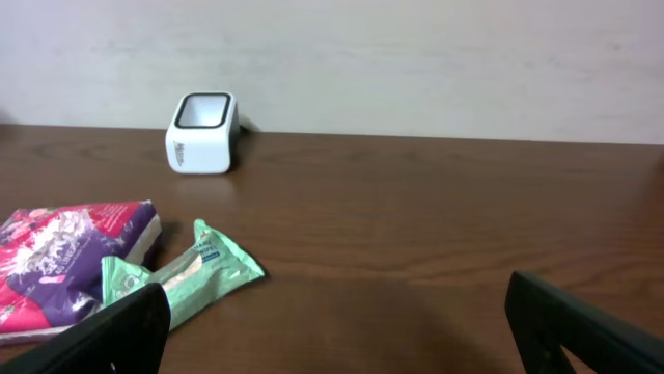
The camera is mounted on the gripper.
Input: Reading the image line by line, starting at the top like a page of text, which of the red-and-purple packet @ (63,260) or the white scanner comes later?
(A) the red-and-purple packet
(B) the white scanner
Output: A
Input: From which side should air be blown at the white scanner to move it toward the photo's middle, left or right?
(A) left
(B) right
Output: A
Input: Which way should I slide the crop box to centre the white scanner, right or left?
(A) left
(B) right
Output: A
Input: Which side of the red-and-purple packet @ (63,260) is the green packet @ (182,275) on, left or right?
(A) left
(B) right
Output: B
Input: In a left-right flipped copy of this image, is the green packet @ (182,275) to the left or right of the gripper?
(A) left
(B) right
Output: B
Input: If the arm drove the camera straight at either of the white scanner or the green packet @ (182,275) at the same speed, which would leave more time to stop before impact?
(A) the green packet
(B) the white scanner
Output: B
